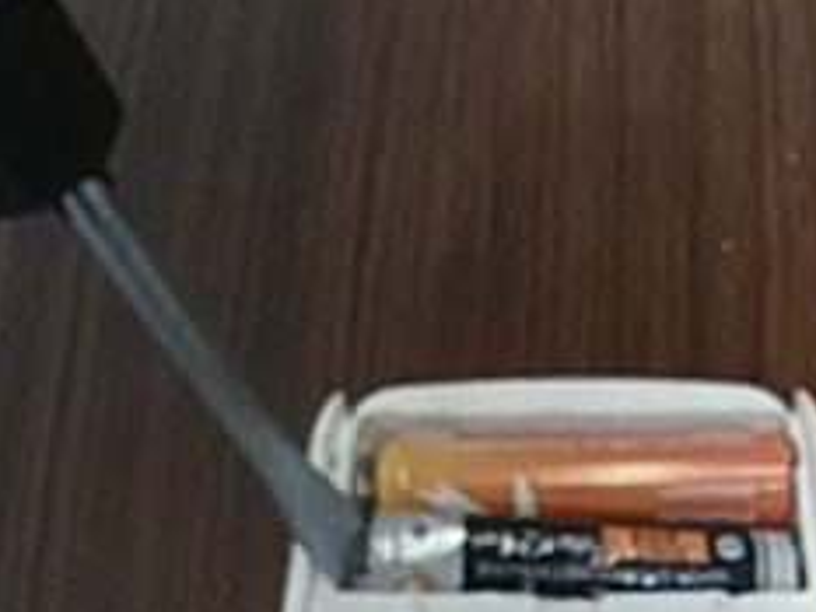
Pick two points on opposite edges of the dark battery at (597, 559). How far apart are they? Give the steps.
Real size ≈ 4.1 cm
Edges: (370, 552), (801, 566)
Size in pixels = √((801 − 370)² + (566 − 552)²) = 431 px
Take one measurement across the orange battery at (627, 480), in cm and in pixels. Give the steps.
Real size ≈ 4.1 cm
Edges: (376, 480), (793, 480)
Size in pixels = 793 − 376 = 417 px
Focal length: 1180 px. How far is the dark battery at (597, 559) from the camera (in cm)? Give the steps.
Depth = focal length × real size / size in pixels = 1180 × 4.1 / 431 = 11.2 cm
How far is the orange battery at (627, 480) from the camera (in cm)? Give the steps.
Depth = focal length × real size / size in pixels = 1180 × 4.1 / 417 = 11.6 cm
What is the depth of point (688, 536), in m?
0.111
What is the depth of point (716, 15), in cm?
16.7
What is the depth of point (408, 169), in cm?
17.9
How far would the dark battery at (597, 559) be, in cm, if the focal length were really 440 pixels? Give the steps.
Depth = focal length × real size / size in pixels = 440 × 4.1 / 431 = 4.2 cm
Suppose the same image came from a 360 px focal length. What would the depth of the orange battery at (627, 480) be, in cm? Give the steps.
Depth = focal length × real size / size in pixels = 360 × 4.1 / 417 = 3.5 cm
